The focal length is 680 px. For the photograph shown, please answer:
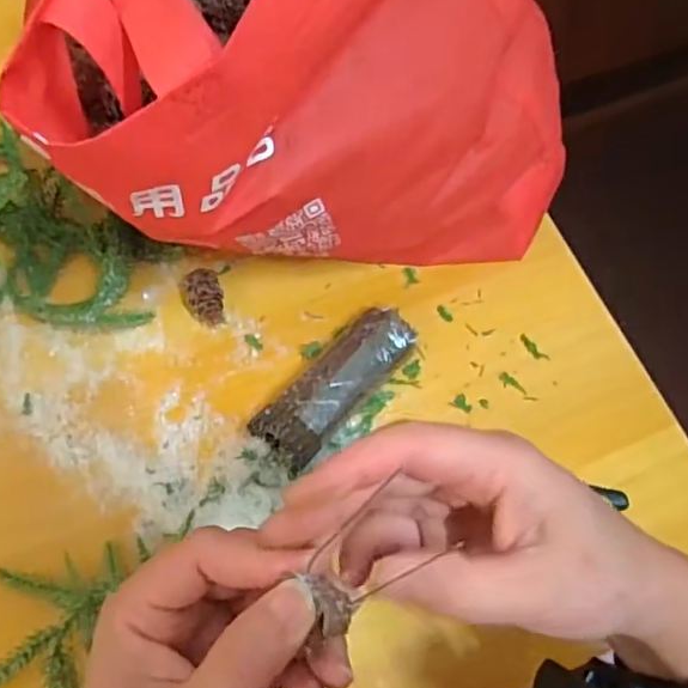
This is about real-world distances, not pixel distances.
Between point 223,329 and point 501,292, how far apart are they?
0.182 m

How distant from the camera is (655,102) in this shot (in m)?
0.674

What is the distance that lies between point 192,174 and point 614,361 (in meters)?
0.289

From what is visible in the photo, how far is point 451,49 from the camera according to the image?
0.355m

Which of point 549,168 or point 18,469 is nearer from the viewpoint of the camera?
point 18,469

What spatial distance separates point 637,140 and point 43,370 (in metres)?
0.609

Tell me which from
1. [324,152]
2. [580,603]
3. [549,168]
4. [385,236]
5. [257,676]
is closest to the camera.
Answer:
[257,676]

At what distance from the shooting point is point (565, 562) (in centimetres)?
21.1

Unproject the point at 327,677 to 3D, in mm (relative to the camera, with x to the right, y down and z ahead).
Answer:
(-5, 100, 200)

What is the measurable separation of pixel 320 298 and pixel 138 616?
0.266 metres

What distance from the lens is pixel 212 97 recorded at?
0.806 ft

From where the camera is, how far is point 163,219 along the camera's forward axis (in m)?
0.299

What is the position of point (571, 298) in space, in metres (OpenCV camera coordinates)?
(0.149, -0.030, 0.456)

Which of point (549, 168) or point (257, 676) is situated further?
point (549, 168)

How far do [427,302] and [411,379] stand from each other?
56 mm

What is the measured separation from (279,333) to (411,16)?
7.44 inches

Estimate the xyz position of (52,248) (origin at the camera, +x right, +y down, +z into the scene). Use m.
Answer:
(-0.183, -0.060, 0.428)

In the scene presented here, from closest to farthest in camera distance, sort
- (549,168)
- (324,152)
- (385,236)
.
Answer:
(324,152) → (385,236) → (549,168)

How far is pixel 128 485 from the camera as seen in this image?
0.377 metres

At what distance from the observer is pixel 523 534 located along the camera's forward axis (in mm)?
216

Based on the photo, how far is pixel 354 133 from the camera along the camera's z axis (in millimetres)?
339

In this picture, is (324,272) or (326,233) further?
(324,272)

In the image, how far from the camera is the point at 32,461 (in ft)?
1.252
